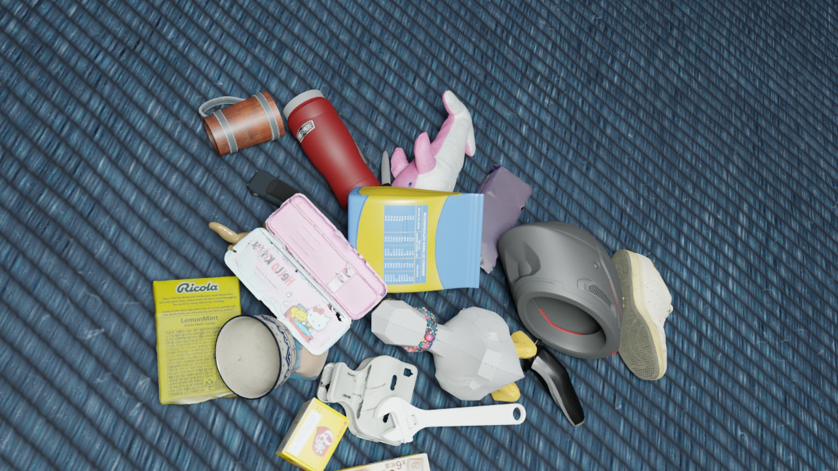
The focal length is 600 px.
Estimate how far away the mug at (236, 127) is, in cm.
100.5
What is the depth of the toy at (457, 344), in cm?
91.5
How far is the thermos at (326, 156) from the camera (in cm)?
103.3
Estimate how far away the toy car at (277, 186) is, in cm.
99.6
